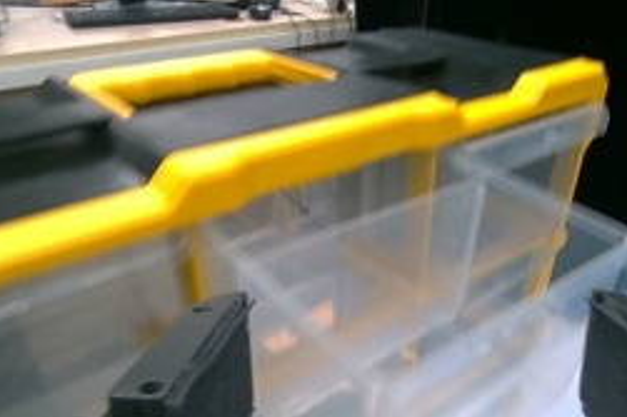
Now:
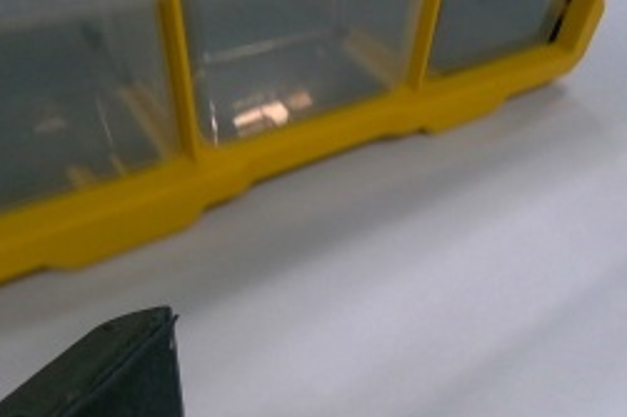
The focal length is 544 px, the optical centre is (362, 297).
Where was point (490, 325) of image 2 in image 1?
out of view
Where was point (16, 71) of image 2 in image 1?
out of view
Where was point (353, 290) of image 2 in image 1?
out of view
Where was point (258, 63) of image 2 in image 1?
out of view
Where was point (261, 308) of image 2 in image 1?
out of view
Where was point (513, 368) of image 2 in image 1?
out of view
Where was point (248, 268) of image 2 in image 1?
out of view
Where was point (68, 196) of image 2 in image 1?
out of view
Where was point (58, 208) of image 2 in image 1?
out of view
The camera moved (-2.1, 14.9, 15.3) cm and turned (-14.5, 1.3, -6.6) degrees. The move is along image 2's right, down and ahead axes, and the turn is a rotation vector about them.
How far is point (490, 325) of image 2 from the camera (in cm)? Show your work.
In image 1: out of view, so can't triangulate
Depth ~ 21.8 cm
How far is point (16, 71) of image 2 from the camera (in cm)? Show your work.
In image 1: out of view, so can't triangulate
Depth ~ 16.2 cm
